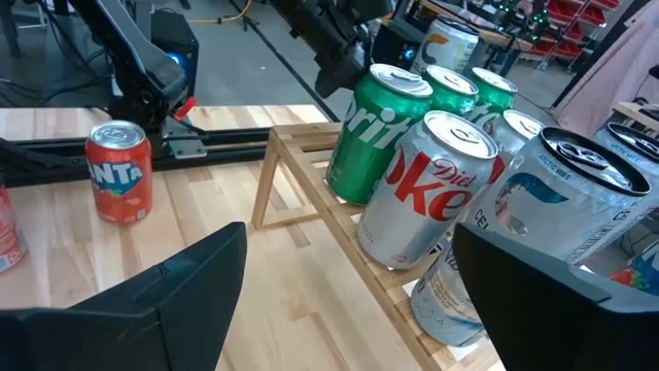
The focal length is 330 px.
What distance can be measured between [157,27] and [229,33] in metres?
1.620

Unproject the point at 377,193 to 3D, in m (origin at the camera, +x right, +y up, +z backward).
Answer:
(0.039, -0.008, -0.263)

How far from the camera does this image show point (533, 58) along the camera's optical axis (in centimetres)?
523.3

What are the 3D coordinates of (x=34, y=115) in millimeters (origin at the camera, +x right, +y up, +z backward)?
(-464, 105, -525)

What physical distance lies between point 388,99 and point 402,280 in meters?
0.146

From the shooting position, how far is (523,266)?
0.247 feet

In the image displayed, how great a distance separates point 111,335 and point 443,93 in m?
0.307

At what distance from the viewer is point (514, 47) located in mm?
2938

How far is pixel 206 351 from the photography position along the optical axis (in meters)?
0.078

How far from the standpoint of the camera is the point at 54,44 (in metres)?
1.944

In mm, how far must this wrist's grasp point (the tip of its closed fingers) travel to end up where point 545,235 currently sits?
115

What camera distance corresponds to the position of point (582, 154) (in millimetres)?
166

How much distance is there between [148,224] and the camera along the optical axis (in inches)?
17.21

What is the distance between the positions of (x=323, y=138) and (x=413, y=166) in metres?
0.194

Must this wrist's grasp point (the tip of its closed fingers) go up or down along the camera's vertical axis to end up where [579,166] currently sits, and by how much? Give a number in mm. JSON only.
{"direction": "up", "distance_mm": 26}

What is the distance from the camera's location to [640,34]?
3220 millimetres

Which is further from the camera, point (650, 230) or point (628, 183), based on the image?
point (650, 230)

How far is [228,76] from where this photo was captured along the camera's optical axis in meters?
2.519

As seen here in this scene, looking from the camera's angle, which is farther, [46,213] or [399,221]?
[46,213]

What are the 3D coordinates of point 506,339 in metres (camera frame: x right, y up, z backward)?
(0.045, -0.039, -0.082)

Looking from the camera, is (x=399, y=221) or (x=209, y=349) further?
(x=399, y=221)

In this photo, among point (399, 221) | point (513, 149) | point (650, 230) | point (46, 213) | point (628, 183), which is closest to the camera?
point (628, 183)

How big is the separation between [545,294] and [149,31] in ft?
5.112

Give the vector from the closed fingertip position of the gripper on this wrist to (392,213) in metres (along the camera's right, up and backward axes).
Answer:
(0.038, -0.005, -0.138)

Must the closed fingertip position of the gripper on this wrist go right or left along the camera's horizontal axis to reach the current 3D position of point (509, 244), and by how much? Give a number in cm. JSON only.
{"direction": "right", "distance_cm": 3.7}

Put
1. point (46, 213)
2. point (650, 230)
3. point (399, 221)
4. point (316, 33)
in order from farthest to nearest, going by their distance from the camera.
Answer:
1. point (650, 230)
2. point (46, 213)
3. point (316, 33)
4. point (399, 221)

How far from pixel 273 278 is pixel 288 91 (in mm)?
2373
